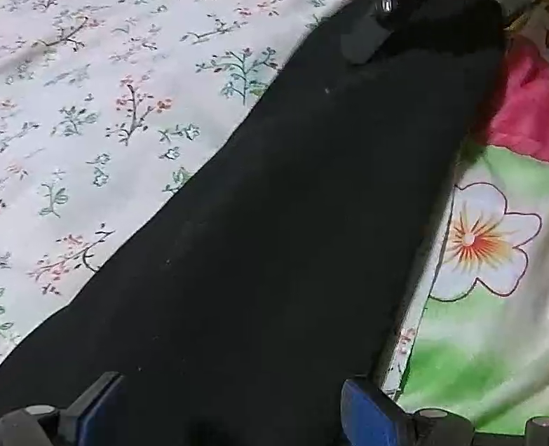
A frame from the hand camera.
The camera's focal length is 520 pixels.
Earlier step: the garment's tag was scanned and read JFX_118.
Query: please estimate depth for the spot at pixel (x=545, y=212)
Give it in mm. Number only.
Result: 192
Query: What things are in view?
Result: A black garment, a white sheet with small flowers, a colourful cloth with a large flower, and parts of grippers.
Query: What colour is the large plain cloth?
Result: Black
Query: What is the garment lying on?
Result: A floral-patterned sheet
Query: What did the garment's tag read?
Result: JFX_118
